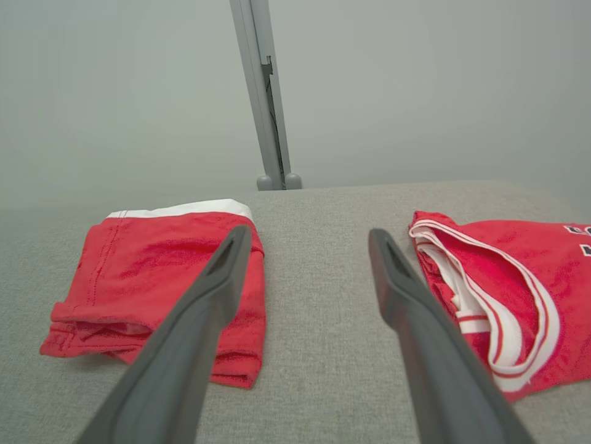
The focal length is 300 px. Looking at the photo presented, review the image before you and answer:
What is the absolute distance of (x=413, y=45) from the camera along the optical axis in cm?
53.9

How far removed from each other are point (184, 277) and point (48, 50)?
68.0 cm

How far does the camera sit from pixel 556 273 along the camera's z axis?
22.8 cm

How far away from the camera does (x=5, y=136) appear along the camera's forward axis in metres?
0.76

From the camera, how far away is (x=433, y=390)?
60 millimetres

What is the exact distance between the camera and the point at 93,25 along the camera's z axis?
583 mm

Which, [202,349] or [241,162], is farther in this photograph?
[241,162]

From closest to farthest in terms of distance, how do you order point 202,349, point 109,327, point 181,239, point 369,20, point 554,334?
point 202,349 → point 554,334 → point 109,327 → point 181,239 → point 369,20

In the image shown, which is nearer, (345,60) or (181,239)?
(181,239)

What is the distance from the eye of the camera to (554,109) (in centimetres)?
56.3

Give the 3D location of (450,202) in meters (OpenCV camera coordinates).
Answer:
(0.198, -0.025, 0.371)

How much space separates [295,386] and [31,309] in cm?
27.4

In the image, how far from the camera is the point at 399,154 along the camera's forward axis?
26.32 inches

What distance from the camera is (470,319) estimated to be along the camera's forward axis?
8.14 inches

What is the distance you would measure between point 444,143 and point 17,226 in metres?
0.78

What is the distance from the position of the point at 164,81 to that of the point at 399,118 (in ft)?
1.63

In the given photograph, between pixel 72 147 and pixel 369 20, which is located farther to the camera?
pixel 72 147

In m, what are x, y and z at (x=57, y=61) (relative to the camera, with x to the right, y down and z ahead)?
(-0.499, -0.335, 0.633)

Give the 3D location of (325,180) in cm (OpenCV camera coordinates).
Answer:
(7.5, -10.3, 73.1)

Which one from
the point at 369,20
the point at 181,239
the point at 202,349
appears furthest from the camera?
the point at 369,20

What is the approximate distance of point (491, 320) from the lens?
187mm

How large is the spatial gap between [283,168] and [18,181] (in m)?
0.74

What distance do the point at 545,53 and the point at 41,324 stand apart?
83.9cm
